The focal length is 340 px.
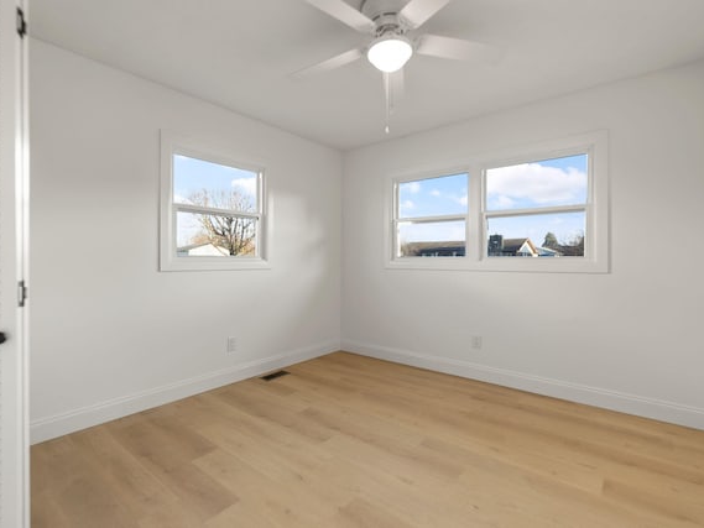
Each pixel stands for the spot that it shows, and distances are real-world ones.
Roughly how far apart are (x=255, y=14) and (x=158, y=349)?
2539 mm

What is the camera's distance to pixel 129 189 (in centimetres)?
270

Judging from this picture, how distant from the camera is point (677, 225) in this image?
8.14ft

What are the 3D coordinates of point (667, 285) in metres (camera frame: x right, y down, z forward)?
(2.35, 0.16, 2.51)

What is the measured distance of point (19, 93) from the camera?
1.28m

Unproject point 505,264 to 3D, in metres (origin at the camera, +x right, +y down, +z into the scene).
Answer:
(1.48, 0.00, 3.28)

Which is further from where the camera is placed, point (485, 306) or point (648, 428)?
point (485, 306)

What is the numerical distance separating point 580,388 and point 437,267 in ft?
5.46

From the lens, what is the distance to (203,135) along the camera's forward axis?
3.14 meters

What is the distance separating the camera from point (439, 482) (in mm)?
1842

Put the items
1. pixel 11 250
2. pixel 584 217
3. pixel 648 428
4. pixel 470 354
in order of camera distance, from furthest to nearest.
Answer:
pixel 470 354, pixel 584 217, pixel 648 428, pixel 11 250

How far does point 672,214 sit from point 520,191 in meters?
1.13

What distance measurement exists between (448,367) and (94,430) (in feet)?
9.96

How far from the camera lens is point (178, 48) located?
2.39 meters

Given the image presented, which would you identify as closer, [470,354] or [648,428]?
[648,428]

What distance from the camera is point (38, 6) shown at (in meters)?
2.00

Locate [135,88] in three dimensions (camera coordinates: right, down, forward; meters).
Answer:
(-1.69, -1.37, 2.73)

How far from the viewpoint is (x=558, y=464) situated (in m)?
1.99

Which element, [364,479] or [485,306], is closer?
[364,479]

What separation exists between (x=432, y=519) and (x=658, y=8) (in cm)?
298

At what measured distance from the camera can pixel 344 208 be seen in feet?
15.0

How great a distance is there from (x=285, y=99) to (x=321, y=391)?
2660 millimetres

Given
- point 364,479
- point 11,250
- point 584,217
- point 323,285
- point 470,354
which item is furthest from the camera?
point 323,285
